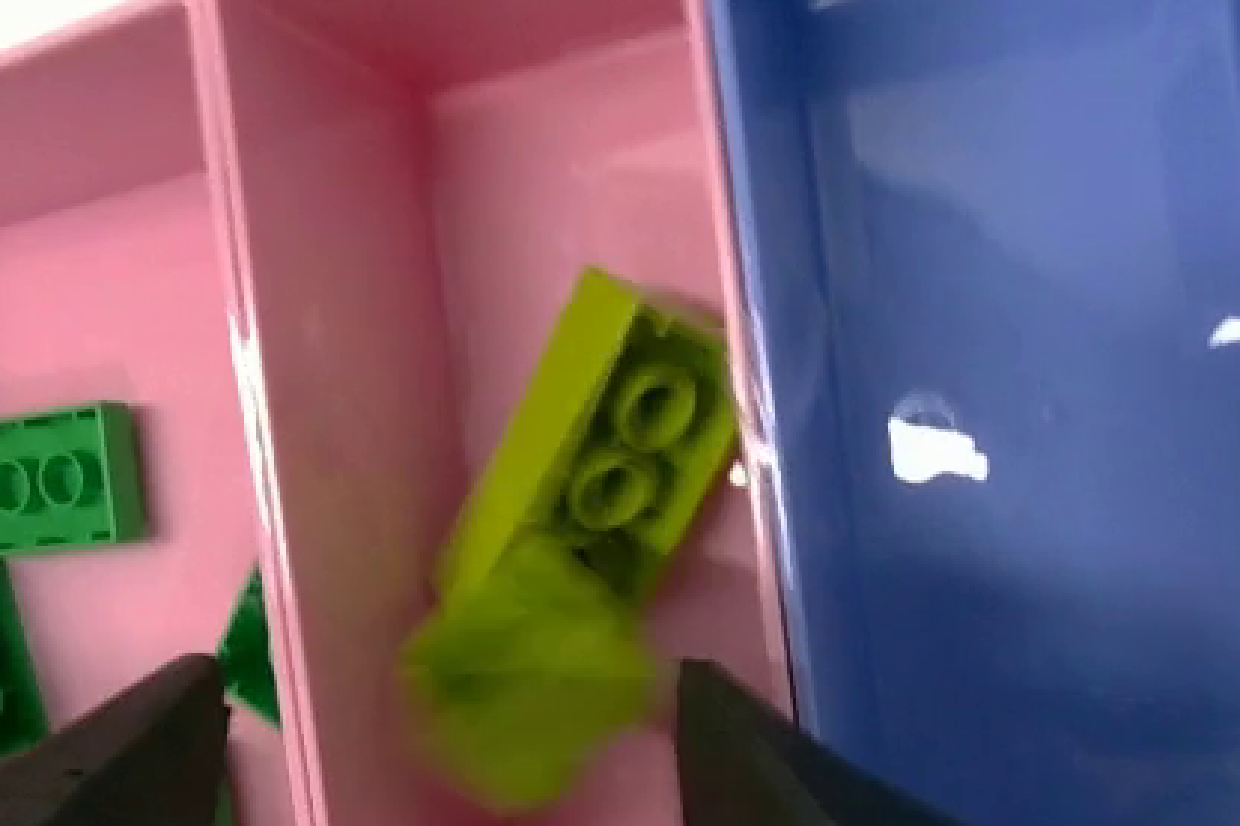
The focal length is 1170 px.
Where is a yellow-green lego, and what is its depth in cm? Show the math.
Pixel: (621, 436)
Edge pixels: (509, 425), (692, 519)
Span in pixels = √((692 − 509)² + (519 − 425)²) = 206 px
Actual span ≈ 3.6 cm
Depth = focal length × actual span / span in pixels = 1170 × 3.6 / 206 = 20.4 cm
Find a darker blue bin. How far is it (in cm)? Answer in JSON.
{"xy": [1071, 87], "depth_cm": 19.1}
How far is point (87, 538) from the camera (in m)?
0.260
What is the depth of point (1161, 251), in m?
0.188
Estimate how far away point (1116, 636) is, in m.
0.195
